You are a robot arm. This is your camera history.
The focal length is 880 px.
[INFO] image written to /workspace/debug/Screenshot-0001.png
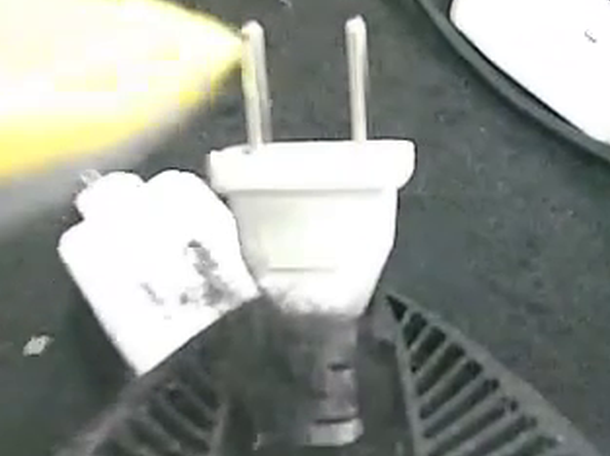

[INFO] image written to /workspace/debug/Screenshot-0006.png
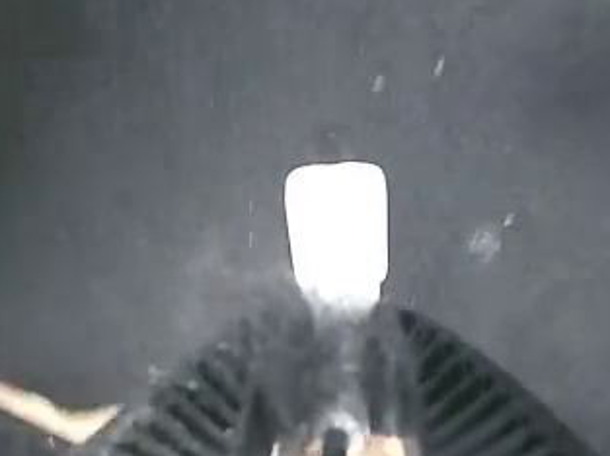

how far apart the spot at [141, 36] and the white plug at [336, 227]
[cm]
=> about 9.3 cm
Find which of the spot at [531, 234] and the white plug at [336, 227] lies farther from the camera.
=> the spot at [531, 234]
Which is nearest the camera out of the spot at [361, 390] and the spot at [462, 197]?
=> the spot at [361, 390]
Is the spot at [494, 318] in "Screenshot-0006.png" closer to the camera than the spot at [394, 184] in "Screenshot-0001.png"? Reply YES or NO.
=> NO
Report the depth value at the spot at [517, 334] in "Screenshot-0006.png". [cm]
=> about 22.4 cm
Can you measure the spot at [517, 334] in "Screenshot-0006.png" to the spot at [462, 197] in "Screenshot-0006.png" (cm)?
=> about 4.2 cm
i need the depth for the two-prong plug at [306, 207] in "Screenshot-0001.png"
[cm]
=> about 11.6 cm
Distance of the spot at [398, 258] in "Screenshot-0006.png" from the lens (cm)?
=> about 21.7 cm
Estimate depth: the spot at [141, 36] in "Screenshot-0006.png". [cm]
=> about 19.7 cm
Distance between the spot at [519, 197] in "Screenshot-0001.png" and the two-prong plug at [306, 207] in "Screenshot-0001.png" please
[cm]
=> about 9.0 cm
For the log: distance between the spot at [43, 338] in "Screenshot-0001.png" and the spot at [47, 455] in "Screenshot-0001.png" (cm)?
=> about 2.1 cm
